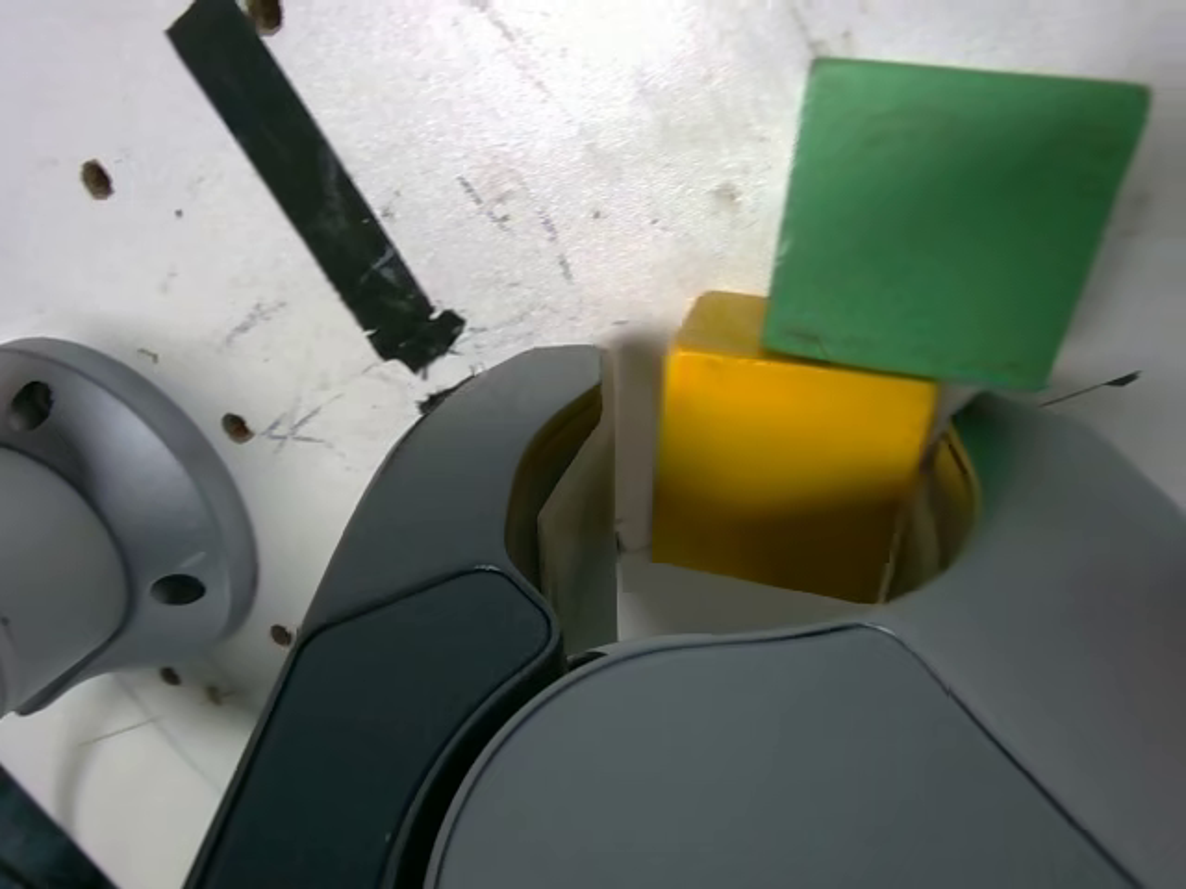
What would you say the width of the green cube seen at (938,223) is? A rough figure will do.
37mm

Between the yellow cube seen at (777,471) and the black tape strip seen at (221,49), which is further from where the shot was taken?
the black tape strip

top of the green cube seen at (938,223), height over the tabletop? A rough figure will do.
40mm

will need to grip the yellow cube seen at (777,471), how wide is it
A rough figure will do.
37mm

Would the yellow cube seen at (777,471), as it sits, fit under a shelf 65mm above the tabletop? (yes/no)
yes

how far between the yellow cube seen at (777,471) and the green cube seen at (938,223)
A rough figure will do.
39mm

